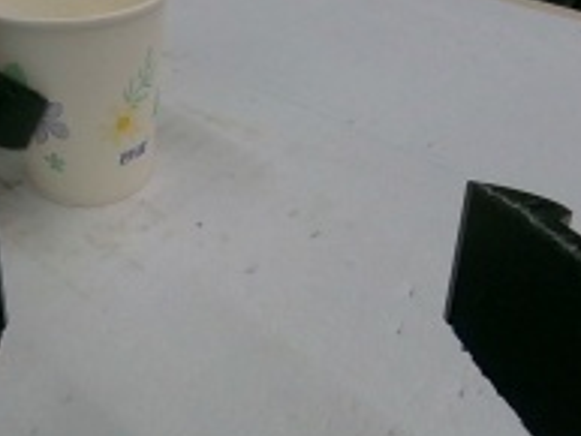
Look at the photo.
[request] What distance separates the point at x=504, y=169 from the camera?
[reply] 30.1 cm
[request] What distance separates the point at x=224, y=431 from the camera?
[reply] 18.2 cm
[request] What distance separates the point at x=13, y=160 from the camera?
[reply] 27.5 cm
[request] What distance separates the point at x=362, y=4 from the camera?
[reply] 44.2 cm
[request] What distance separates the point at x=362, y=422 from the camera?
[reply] 19.1 cm
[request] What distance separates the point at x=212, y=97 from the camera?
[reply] 33.3 cm
